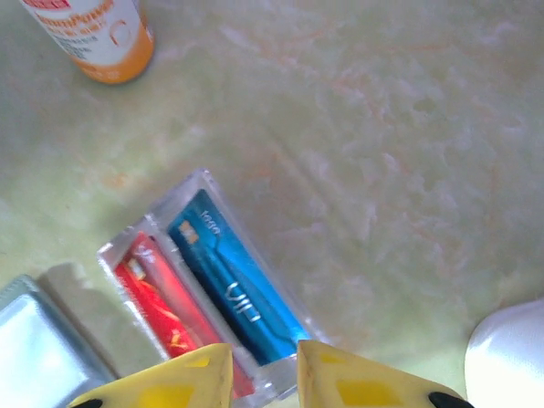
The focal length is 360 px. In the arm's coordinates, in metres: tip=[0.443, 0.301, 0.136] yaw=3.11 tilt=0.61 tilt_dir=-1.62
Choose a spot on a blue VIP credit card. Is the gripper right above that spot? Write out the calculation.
Blue VIP credit card: pixel (228, 273)
Going straight down, the gripper lands at: (262, 328)
Error right in the picture ≈ -0.015 m
Error up in the picture ≈ 0.025 m
Picture right, in the arm's axes = (cos(yaw), sin(yaw)) = (cos(3.11), sin(3.11)) = (-1.000, 0.032)
Picture up, in the arm's axes = (-sin(yaw), cos(yaw)) = (-0.032, -1.000)
Move = error right × picture right + error up × picture up = -0.015 × (-1.000, 0.032) + 0.025 × (-0.032, -1.000) = (0.014, -0.025) m
Target = tip + move = (0.443, 0.301) + (0.014, -0.025) = (0.457, 0.276) m
Length of the move = √(0.014² + (-0.025)²) = 0.029 m
Lined up (within 0.02 m)? 0.029 ≥ 0.02, so no
